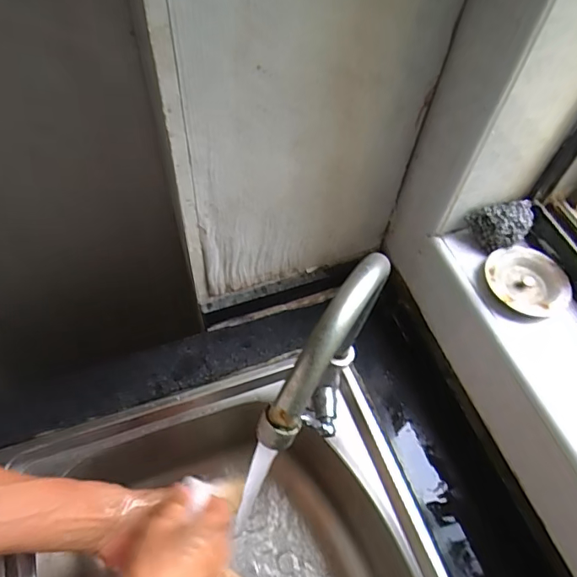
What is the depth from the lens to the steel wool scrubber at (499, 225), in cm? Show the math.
Opposite edges: (470, 234), (534, 214)
True size across the view ≈ 7.0 cm
Size in the image = √((534 − 470)² + (234 − 214)²) = 67 px
Focal length ≈ 480 px
Depth = focal length × true size / size in the image = 480 × 7.0 / 67 = 50.1 cm
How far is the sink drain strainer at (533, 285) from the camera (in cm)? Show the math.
Opposite edges: (485, 281), (569, 281)
True size across the view ≈ 8.6 cm
Size in the image = 569 − 485 = 84 px
Depth = focal length × true size / size in the image = 480 × 8.6 / 84 = 49.1 cm
